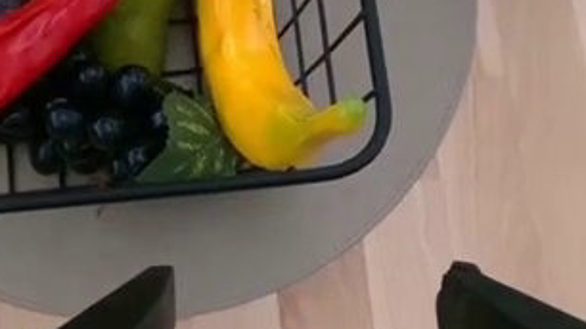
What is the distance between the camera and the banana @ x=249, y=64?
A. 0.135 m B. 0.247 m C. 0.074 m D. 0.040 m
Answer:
B.
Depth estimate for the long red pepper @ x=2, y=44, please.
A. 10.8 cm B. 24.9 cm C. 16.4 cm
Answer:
B.
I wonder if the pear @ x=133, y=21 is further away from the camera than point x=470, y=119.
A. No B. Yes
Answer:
A.
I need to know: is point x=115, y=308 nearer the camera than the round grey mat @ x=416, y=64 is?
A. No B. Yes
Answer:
B.
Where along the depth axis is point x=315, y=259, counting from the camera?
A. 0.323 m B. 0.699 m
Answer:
A.
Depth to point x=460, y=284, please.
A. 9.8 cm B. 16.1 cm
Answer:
A.
